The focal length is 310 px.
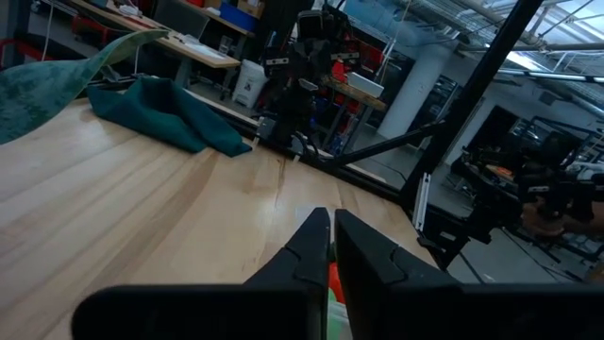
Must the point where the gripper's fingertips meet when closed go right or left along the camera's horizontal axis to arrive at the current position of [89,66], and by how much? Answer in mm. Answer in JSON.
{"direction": "left", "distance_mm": 105}

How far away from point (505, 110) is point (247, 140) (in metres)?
6.036

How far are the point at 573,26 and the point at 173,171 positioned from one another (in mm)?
6421

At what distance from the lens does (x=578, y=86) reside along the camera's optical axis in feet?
16.753

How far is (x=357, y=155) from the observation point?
31.01 inches

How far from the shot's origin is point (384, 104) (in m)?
2.630

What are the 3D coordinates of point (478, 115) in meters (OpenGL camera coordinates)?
(3.148, 1.034, -5.451)

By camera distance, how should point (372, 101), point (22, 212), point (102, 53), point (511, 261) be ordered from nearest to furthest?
1. point (102, 53)
2. point (22, 212)
3. point (372, 101)
4. point (511, 261)

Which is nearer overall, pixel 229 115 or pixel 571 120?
pixel 229 115

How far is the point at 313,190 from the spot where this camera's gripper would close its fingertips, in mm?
541

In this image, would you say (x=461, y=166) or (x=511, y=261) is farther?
(x=511, y=261)

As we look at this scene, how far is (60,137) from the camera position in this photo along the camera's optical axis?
0.412 m

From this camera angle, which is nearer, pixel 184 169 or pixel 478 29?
pixel 184 169

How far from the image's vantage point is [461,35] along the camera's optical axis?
5384mm

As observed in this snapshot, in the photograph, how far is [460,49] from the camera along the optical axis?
538.4 cm

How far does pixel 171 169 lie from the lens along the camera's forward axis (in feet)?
1.518

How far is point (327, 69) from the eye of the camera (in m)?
0.560

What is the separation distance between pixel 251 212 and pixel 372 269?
401mm

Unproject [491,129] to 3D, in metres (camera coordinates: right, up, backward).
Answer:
(3.350, 0.775, -5.417)

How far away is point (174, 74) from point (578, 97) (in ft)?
20.799

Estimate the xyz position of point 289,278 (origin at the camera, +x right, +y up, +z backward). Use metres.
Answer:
(-0.003, -0.021, -0.061)

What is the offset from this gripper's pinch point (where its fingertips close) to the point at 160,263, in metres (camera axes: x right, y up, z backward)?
(-0.151, -0.069, -0.189)

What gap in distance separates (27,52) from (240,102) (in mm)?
2700

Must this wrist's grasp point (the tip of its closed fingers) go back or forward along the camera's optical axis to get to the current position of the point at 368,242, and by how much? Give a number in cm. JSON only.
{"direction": "back", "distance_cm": 3.2}

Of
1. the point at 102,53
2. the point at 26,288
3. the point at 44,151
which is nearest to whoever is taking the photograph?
the point at 102,53

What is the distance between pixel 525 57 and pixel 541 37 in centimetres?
50.7

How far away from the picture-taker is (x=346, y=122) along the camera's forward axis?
3550 mm
